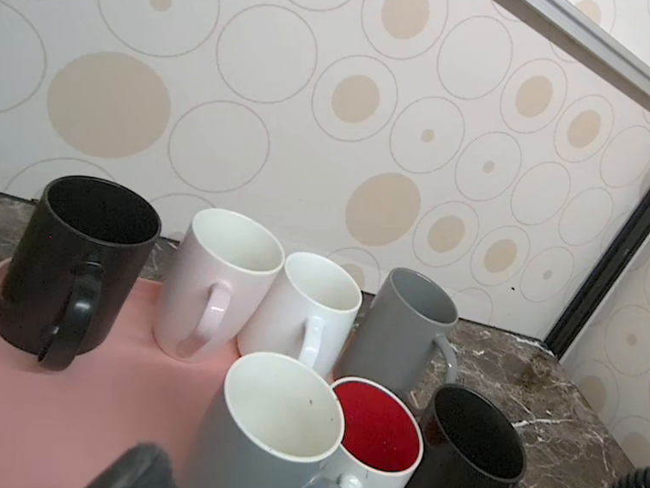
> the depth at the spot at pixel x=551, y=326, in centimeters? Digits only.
98.9
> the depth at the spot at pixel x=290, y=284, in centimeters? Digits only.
53.4
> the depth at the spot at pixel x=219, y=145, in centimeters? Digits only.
67.5
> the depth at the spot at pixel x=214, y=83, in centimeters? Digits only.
63.4
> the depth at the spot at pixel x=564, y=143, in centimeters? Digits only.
78.1
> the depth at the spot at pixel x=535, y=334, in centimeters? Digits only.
99.2
